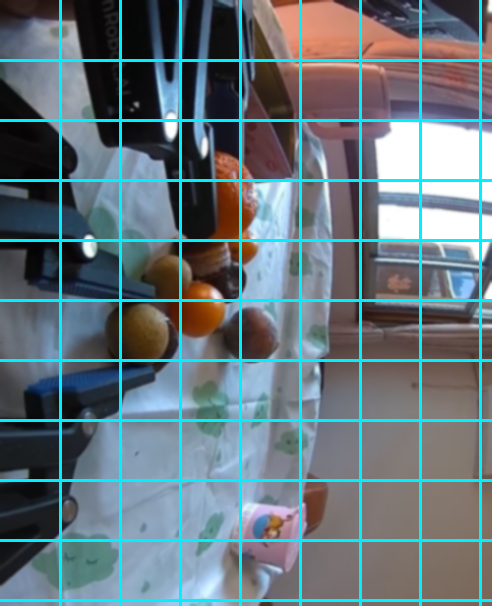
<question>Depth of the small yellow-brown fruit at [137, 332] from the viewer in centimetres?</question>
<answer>Somewhere near 10.4 cm.</answer>
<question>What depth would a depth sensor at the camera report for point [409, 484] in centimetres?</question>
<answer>The depth is 178.9 cm.</answer>
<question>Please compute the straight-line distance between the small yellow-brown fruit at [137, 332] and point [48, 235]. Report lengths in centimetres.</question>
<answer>Around 5.5 cm, point to point.</answer>
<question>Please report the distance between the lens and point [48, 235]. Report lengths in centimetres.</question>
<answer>Somewhere near 5.7 cm.</answer>
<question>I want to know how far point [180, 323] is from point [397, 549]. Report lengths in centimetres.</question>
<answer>Straight line: 263.9 cm.</answer>
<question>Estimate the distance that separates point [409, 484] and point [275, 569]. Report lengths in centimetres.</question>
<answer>About 221.4 cm.</answer>
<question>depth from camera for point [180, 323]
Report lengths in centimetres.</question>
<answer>Its depth is about 18.0 cm.</answer>
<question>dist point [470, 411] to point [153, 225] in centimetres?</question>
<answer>Approximately 285.9 cm.</answer>
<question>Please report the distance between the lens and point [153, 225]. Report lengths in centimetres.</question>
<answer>About 17.3 cm.</answer>
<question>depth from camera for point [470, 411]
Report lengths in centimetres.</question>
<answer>191.8 cm.</answer>
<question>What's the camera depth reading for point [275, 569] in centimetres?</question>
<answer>The camera is 31.6 cm from point [275, 569].</answer>
